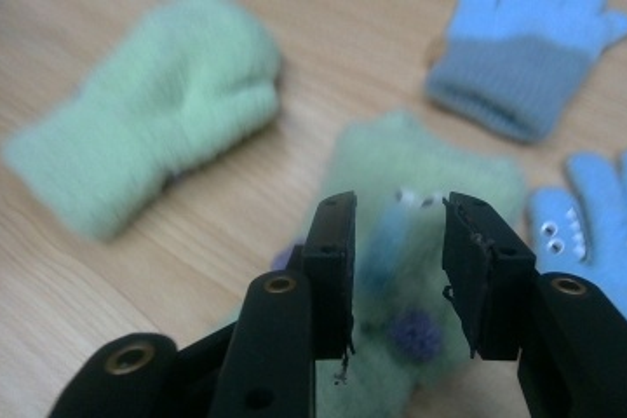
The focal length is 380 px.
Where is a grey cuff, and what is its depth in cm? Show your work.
Pixel: (505, 82)
Endpoints: (448, 49), (565, 104)
Size in the image = sqrt((565 - 448)^2 + (104 - 49)^2) = 129 px
Physical size: about 5.8 cm
Depth = focal length * physical size / size in the image = 380 * 5.8 / 129 = 17.1 cm
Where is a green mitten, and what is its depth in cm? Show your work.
Pixel: (178, 96)
Endpoints: (53, 208), (258, 22)
Size in the image = sqrt((258 - 53)^2 + (208 - 22)^2) = 277 px
Physical size: about 10.6 cm
Depth = focal length * physical size / size in the image = 380 * 10.6 / 277 = 14.5 cm
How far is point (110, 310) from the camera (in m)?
0.129
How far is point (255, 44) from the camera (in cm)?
15.7
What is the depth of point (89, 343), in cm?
12.4
